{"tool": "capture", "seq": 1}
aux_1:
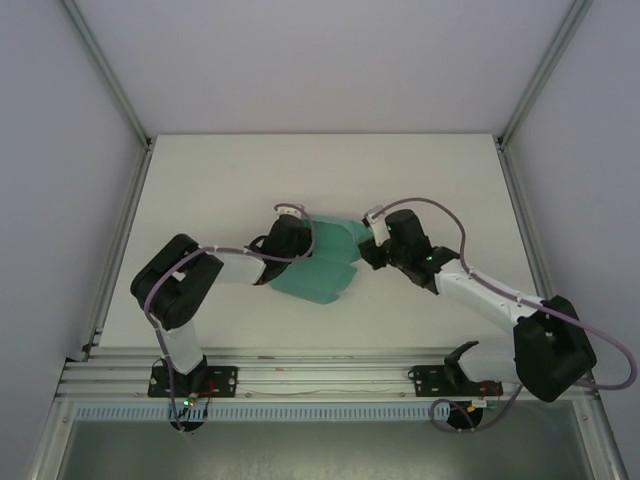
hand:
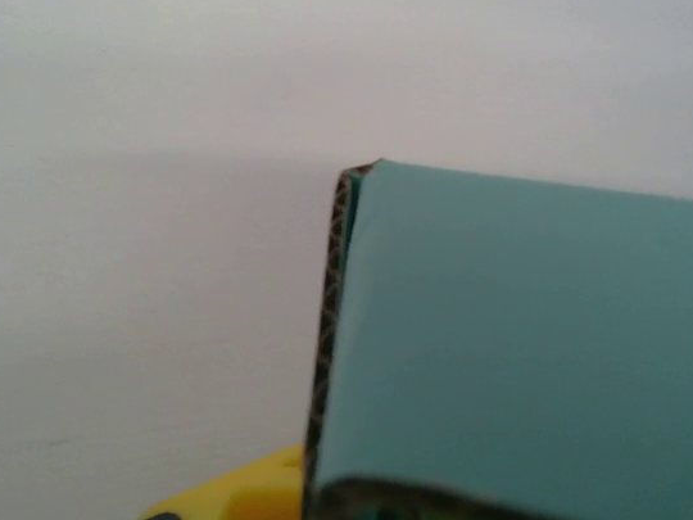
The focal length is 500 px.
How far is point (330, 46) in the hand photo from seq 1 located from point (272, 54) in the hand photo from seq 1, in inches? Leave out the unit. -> 0.9
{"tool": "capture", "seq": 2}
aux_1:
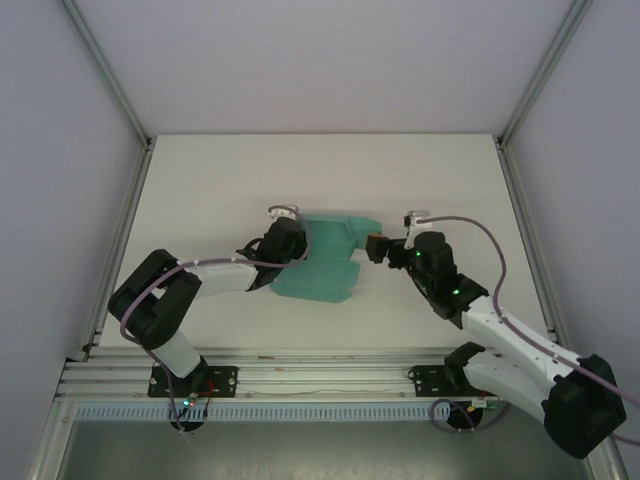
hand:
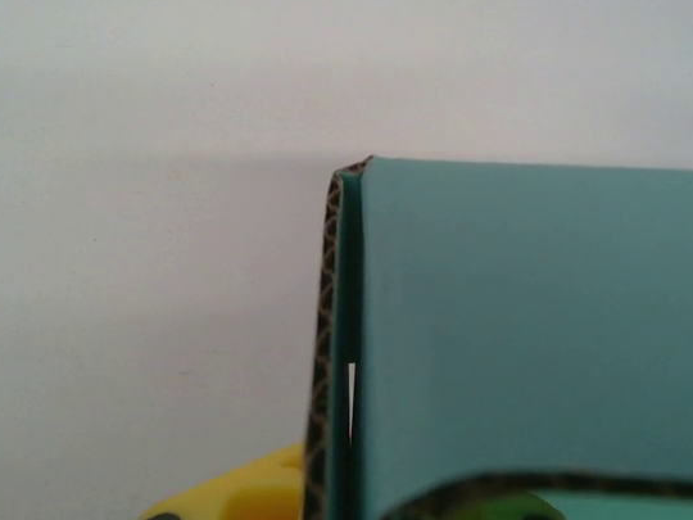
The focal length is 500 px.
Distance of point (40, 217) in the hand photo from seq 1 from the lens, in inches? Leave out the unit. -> 5.1
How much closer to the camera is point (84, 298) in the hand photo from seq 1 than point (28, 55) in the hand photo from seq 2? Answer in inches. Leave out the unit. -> 2.9
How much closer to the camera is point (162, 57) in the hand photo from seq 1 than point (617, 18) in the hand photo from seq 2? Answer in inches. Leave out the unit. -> 4.6
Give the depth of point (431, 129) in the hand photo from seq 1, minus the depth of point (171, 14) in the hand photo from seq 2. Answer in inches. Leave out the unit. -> -1.6
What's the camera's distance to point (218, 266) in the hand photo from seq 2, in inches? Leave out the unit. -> 6.8
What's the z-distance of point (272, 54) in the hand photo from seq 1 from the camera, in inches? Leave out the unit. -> 6.9
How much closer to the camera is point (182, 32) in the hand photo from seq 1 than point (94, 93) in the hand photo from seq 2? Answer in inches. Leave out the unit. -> 1.0
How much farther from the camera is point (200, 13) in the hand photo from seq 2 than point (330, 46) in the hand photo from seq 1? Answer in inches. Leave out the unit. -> 1.6
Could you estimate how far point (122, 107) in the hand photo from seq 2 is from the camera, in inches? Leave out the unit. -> 7.6
